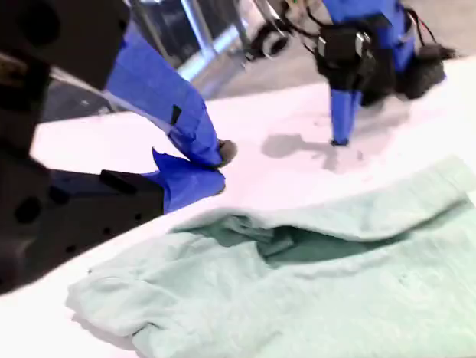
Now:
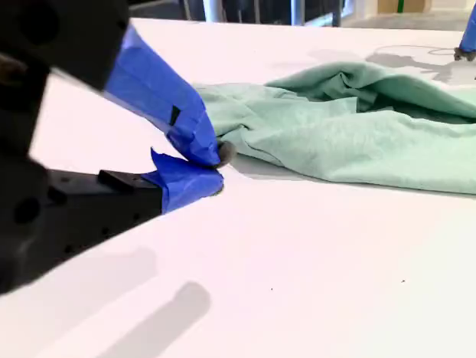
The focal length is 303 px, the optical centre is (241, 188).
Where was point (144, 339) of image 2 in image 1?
out of view
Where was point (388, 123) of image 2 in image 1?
[286, 284]
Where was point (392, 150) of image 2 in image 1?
[298, 315]
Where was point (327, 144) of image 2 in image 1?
[237, 341]
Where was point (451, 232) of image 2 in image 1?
out of view
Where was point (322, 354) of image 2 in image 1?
out of view
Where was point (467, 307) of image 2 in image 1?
out of view
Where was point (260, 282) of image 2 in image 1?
out of view
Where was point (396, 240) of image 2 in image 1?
out of view
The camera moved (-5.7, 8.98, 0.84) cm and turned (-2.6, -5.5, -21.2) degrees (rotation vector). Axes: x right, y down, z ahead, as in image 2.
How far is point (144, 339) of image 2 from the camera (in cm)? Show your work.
Match in image 1: out of view, so can't triangulate
Estimated depth ≈ 9.5 cm
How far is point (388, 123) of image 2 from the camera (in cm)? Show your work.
Match in image 1: (286, 284)
Lens distortion: small
With the camera's turn undone = (286, 284) rotated by (2.6, 5.5, 21.2) degrees = (279, 286)
Shift in y = 286 - 123 = 163 px
Pixels from centre = 286 - 188 = 98 px
Depth = (focal length * move down - pixels from centre * move ahead) / shift = (303 * 8.98 - 98 * 0.84) / 163 = (2720.94 - 82.32) / 163 = 2638.62 / 163 = 16.2 cm
